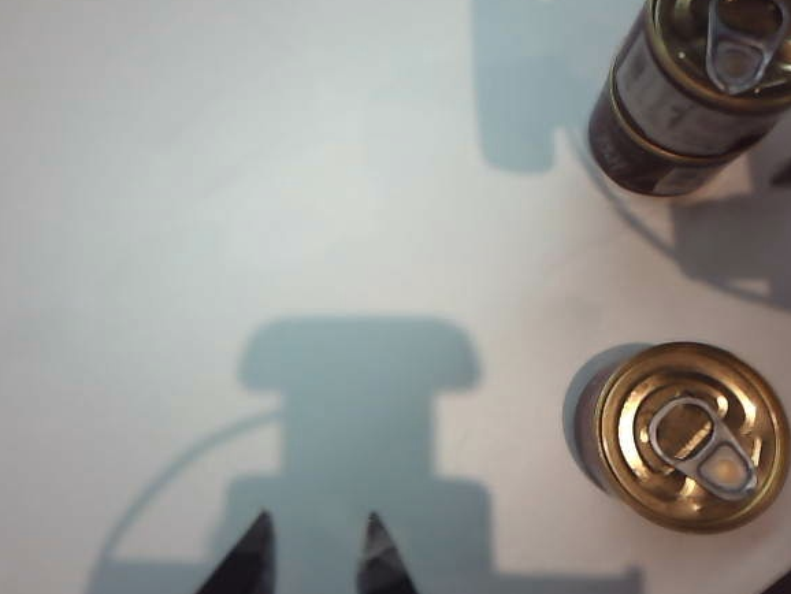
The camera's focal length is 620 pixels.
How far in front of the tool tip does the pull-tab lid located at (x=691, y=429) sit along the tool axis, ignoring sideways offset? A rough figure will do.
That'd be 0.08 meters.
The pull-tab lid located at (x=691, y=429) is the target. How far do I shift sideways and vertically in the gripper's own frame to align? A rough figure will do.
It's 0.10 meters to the right and 0.05 meters down.
